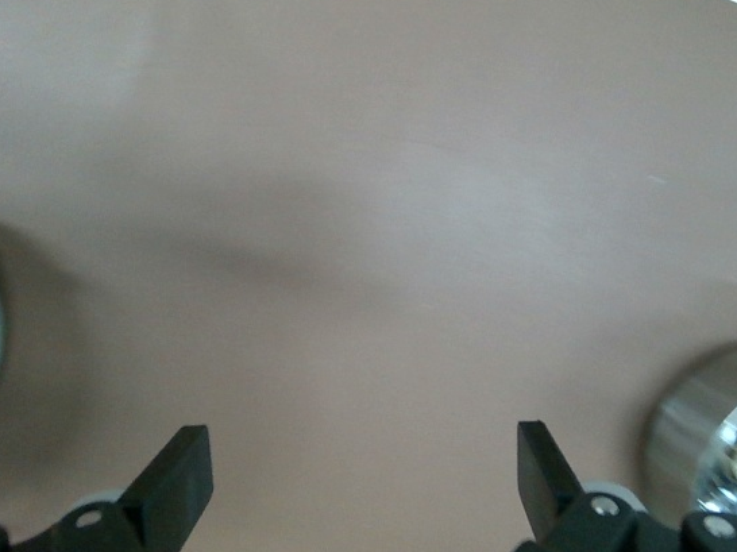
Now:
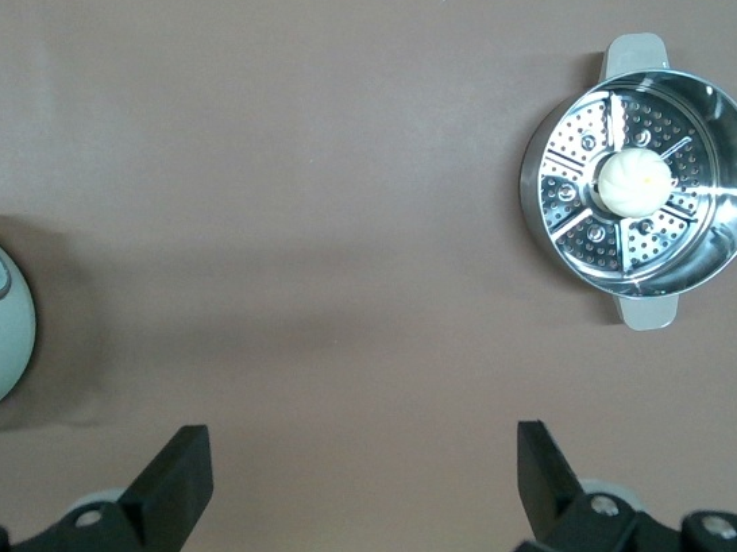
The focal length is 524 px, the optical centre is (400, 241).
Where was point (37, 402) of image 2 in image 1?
out of view
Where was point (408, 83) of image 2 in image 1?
[576, 257]
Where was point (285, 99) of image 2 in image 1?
[426, 219]
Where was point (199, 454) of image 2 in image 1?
on the gripper
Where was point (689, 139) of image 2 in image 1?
out of view
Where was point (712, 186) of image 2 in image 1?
out of view
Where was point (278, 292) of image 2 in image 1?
[321, 445]
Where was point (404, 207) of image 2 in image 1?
[513, 398]
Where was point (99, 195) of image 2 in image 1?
[140, 244]
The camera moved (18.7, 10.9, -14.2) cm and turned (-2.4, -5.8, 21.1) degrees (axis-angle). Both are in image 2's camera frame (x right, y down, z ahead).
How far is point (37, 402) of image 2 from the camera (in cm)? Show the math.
In image 1: out of view, so can't triangulate
Depth ≈ 62.9 cm
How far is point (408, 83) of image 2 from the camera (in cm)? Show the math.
In image 1: (576, 257)
Lens distortion: small
Corrected for the turn = (576, 257) rotated by (2.4, 5.8, -21.1) degrees = (626, 159)
Parallax in x = 626 − 408 = 218 px
Pixels from centre = 626 − 400 = 226 px
Depth = (focal length × move right − pixels from centre × move ahead) / parallax = (524 × 18.7 − 226 × (-14.2)) / 218 = (9798.8 − (-3209.2)) / 218 = 13008 / 218 = 59.7 cm
